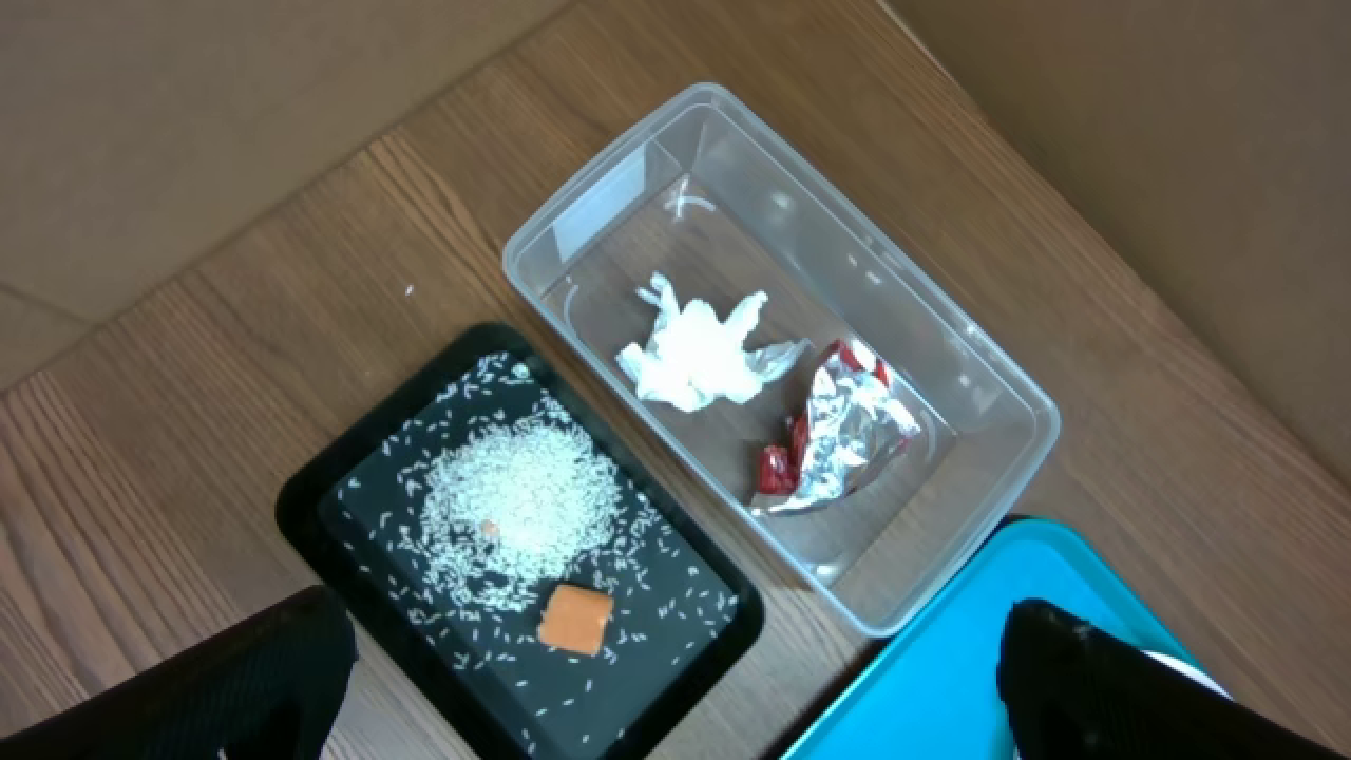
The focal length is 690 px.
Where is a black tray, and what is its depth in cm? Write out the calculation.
Position in the image: (613, 697)
Endpoints: (407, 672), (636, 463)
Size in pixels = √((636 − 407)² + (672 − 463)²) = 310 px
Real size ≈ 19.6 cm
Depth = focal length × real size / size in pixels = 690 × 19.6 / 310 = 43.6 cm
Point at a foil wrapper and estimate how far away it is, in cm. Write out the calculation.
Position in the image: (855, 425)
Endpoints: (796, 512), (888, 367)
Size in pixels = √((888 − 796)² + (512 − 367)²) = 172 px
Real size ≈ 12.1 cm
Depth = focal length × real size / size in pixels = 690 × 12.1 / 172 = 48.5 cm
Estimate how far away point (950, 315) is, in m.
0.423
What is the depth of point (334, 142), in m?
0.475
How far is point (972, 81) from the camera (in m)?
0.569
